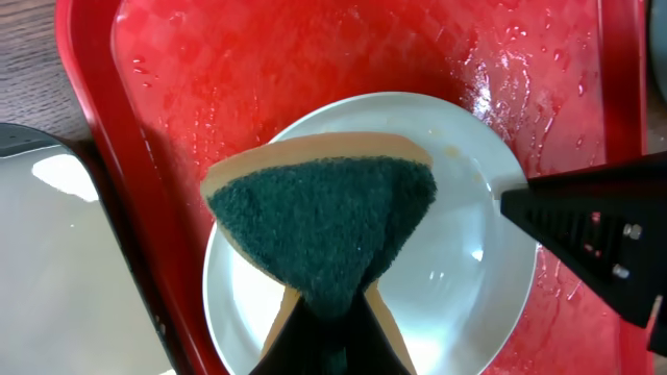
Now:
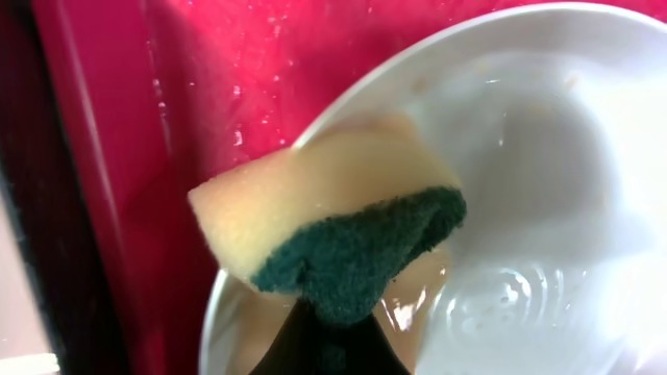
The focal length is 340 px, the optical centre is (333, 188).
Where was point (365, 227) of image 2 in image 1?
moved
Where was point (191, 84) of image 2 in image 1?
[173, 166]
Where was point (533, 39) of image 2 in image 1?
[349, 105]
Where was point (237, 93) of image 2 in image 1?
[197, 164]
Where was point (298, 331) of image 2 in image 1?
on the gripper
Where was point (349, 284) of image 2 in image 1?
moved
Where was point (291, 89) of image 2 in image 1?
[225, 157]
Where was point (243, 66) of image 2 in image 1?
[198, 151]
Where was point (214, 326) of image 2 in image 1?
[207, 288]
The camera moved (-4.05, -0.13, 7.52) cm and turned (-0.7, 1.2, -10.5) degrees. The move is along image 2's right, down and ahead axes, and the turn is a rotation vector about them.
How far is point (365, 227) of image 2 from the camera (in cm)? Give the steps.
Same point in image 1: it moved, so can't triangulate
Depth by eye ≈ 7.2 cm
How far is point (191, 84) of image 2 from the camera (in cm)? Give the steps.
Same point in image 1: (173, 166)
Lens distortion: small
Without the rotation = (173, 166) rotated by (0.7, -1.2, 10.5) degrees = (171, 132)
Shift in y = 132 − 84 = 48 px
Pixels from centre = 132 − 188 = -56 px
Depth = (focal length × move down − pixels from centre × move ahead) / shift = (340 × (-0.13) − (-56) × 7.52) / 48 = (-44.2 − (-421.12)) / 48 = 376.92 / 48 = 7.9 cm
